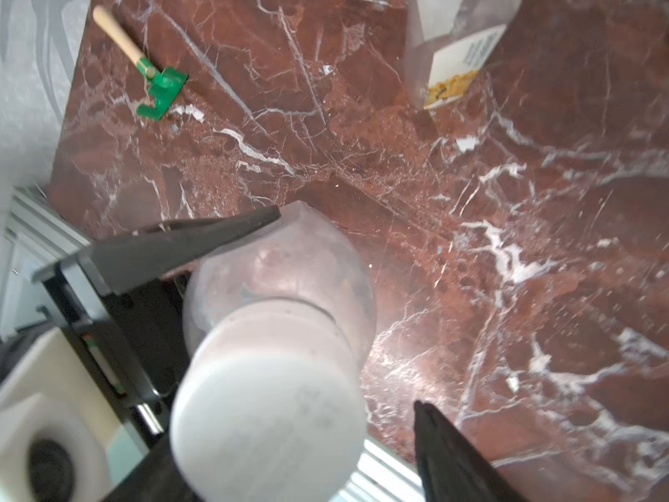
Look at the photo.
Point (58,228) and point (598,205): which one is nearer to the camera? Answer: point (598,205)
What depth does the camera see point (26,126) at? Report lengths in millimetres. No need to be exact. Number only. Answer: 428
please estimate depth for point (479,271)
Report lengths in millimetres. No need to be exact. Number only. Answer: 322
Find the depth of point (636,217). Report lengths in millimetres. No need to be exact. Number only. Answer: 291
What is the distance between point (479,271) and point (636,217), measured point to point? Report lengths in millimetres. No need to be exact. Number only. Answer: 139
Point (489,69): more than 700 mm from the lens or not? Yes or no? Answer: No
